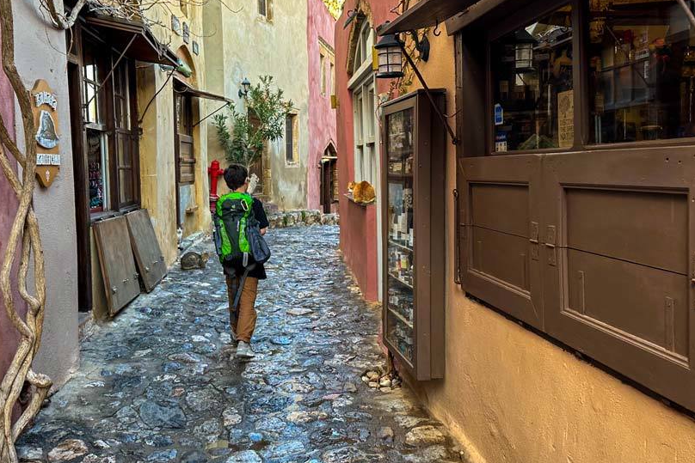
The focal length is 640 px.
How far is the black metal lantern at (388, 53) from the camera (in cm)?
482.8
